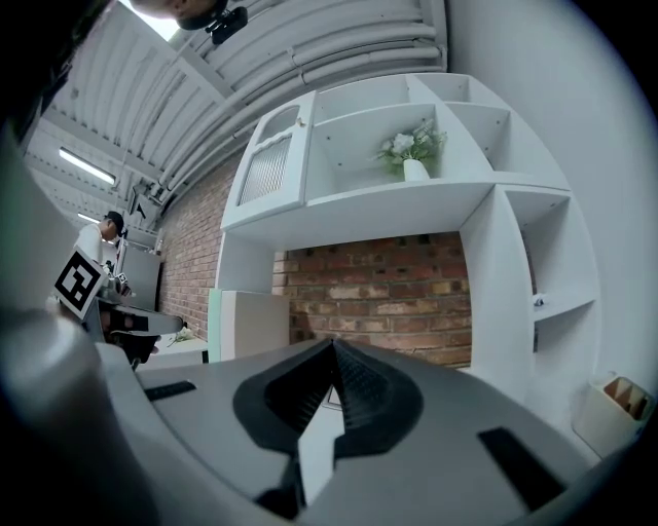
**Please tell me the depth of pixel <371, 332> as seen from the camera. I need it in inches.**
approx. 19.8 in

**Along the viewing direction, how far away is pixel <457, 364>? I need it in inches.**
approx. 14.8 in

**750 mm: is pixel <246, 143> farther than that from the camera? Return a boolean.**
true

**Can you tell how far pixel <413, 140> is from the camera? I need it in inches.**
approx. 14.3 in

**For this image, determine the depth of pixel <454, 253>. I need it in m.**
approx. 0.456 m

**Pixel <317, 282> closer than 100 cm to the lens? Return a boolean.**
true

